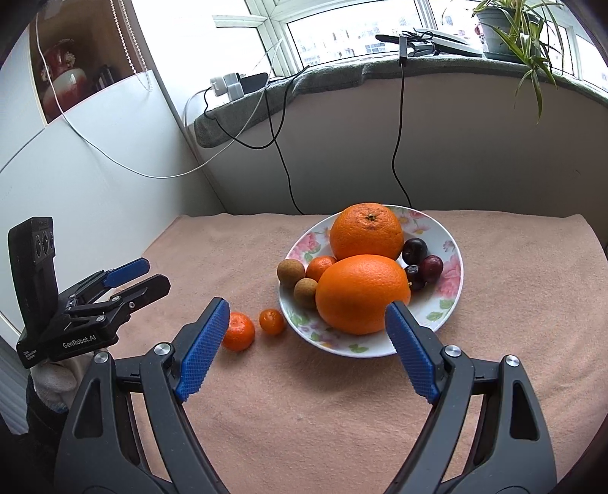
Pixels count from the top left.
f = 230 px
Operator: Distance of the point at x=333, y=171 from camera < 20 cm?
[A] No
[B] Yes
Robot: [A] No
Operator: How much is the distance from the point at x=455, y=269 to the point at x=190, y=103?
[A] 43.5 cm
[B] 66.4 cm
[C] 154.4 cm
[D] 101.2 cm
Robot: [B] 66.4 cm
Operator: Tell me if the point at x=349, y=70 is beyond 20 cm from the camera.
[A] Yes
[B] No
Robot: [A] Yes
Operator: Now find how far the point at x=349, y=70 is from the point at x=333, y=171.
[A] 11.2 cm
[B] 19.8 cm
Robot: [B] 19.8 cm
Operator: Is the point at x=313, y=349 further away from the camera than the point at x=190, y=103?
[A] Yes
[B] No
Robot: [B] No
